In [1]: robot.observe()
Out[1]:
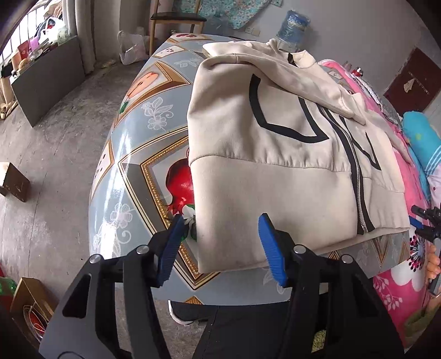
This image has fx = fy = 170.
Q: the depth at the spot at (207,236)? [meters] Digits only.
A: 0.114
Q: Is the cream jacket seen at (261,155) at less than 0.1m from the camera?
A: no
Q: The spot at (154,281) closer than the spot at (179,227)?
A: yes
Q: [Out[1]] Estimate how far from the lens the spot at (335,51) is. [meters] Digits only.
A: 1.363
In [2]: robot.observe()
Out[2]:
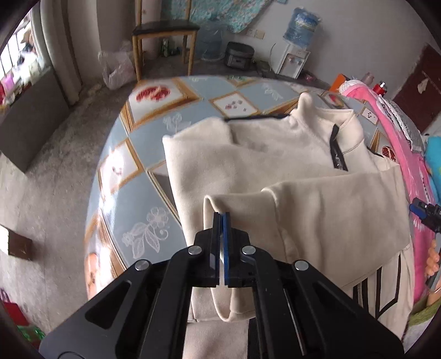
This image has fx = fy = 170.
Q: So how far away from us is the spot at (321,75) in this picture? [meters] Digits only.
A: 1.533
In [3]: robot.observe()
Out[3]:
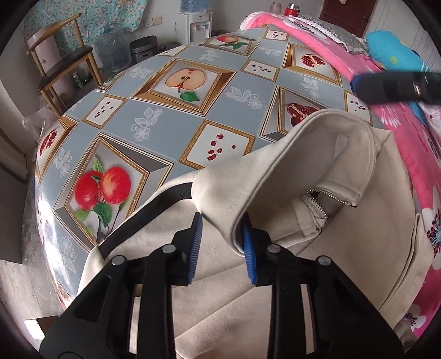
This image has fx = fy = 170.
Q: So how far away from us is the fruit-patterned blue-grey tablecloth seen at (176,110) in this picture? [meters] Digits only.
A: 0.212
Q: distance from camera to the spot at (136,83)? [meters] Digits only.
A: 0.239
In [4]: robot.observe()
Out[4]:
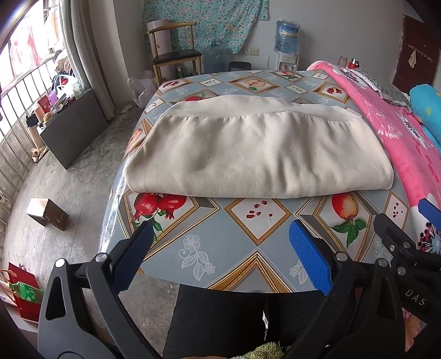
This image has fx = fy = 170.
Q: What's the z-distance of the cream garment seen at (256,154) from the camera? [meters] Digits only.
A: 0.248
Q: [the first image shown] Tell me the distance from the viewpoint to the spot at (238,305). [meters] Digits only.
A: 0.113
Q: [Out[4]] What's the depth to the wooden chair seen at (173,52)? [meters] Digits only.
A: 1.201
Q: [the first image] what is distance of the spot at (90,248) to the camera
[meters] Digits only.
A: 0.115
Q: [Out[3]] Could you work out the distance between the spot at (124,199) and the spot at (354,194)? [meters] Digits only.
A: 0.222
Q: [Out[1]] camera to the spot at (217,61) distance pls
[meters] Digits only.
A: 0.197
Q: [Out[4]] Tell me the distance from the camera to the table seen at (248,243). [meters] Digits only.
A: 0.197
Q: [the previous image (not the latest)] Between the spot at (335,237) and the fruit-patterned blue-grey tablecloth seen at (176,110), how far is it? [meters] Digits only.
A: 0.239
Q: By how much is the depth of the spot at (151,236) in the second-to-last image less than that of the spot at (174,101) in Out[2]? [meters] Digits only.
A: 0.113
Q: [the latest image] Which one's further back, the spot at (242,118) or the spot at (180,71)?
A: spot at (180,71)
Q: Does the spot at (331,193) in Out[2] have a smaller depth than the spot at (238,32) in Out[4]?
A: yes
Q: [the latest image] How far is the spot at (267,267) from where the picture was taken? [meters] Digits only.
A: 0.179
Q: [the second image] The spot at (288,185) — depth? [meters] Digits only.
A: 0.162
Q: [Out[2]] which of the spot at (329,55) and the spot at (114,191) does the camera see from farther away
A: spot at (329,55)
